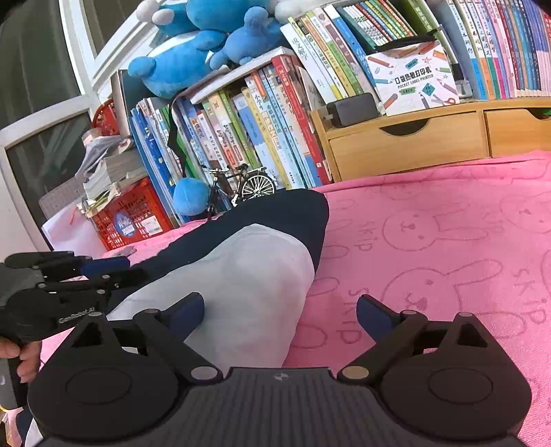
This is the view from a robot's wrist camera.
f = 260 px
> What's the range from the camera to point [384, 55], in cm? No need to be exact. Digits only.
27
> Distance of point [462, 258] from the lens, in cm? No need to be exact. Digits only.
17
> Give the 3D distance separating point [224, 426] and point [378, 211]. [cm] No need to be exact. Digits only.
28
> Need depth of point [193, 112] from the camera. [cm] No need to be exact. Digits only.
43
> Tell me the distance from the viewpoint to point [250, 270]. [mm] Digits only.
139
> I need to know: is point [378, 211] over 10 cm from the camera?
yes
